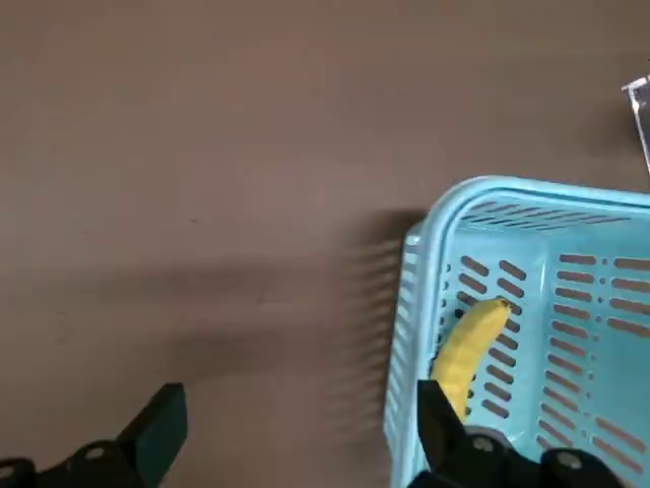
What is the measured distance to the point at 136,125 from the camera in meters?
0.378

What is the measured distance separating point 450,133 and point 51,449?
0.503m

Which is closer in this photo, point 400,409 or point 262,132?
point 400,409

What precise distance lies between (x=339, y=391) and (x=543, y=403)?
20.3 cm

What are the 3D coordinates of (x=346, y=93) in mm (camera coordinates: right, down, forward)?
(20, -152, 391)

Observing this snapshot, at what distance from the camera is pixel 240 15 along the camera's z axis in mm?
383

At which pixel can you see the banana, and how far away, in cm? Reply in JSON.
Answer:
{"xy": [470, 340], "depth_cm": 35.6}

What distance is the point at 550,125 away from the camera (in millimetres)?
406

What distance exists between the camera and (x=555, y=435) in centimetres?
37.1

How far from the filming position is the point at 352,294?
0.397m

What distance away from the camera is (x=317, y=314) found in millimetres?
395

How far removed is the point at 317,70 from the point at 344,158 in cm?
9.1

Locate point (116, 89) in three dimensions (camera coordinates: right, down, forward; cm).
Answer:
(-20.3, -15.0, 37.6)

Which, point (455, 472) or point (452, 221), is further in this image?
point (452, 221)

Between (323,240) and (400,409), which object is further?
(323,240)

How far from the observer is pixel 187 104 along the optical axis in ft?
1.250

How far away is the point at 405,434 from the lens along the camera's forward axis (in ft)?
0.848
